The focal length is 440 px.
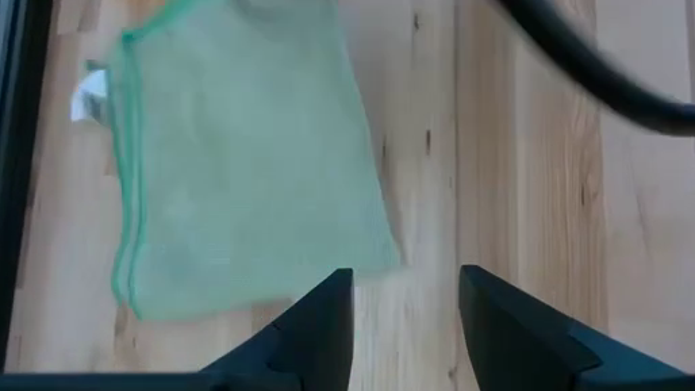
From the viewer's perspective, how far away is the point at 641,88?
0.23 m

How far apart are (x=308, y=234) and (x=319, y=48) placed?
0.12 metres

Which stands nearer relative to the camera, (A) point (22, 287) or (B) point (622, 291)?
(B) point (622, 291)

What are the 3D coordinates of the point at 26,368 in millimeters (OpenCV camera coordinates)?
(-233, 126, 319)

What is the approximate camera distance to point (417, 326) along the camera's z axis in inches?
9.58

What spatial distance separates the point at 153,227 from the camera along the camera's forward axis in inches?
12.03

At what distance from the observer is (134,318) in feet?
0.98

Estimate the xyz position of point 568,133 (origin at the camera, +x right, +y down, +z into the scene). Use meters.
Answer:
(0.122, -0.034, 0.237)

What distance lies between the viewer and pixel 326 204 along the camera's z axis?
27.1cm

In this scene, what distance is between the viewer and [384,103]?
10.66 inches

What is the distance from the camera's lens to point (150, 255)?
11.92 inches

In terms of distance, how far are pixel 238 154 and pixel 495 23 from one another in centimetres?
18.0

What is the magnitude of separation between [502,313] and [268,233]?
21.7 cm

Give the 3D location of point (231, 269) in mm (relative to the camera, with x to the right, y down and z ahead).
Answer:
(-74, 48, 283)

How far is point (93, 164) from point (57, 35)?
0.395ft

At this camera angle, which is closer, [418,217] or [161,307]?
[418,217]

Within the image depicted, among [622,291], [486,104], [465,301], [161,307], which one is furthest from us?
[161,307]

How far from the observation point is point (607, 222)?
0.733ft

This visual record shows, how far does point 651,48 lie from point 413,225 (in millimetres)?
161

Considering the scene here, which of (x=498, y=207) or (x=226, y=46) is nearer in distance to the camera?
(x=498, y=207)

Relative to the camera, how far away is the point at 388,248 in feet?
0.84

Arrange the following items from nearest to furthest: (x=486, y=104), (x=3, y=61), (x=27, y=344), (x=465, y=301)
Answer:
(x=465, y=301) → (x=486, y=104) → (x=27, y=344) → (x=3, y=61)

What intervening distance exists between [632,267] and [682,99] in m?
0.09
